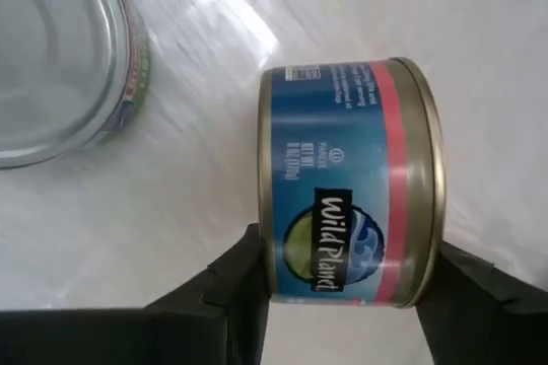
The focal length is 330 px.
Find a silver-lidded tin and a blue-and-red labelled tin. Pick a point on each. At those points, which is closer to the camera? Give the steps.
Silver-lidded tin: at (50, 82), depth ≈ 10.4 cm
Blue-and-red labelled tin: at (350, 183), depth ≈ 7.9 cm
Depths: 7.9 < 10.4
Answer: blue-and-red labelled tin
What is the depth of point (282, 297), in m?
0.091
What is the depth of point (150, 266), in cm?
15.6
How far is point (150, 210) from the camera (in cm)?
15.2
